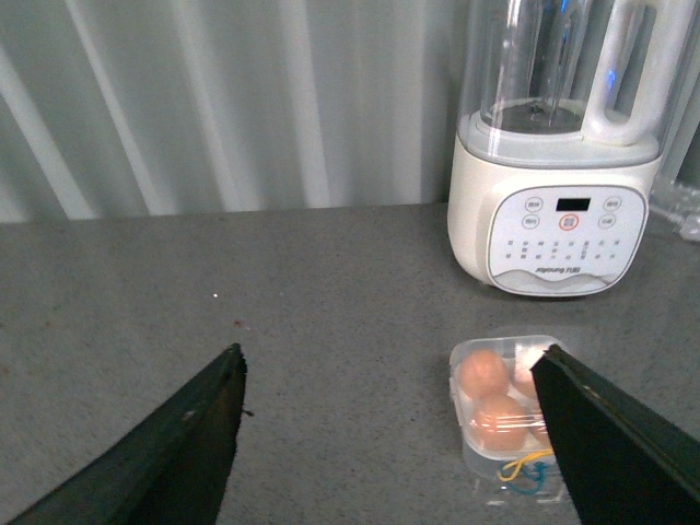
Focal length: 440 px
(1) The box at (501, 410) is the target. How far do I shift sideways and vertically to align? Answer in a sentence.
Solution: 10.4cm right and 18.3cm down should do it.
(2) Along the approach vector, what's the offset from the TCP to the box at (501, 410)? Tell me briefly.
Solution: Around 14.9cm to go.
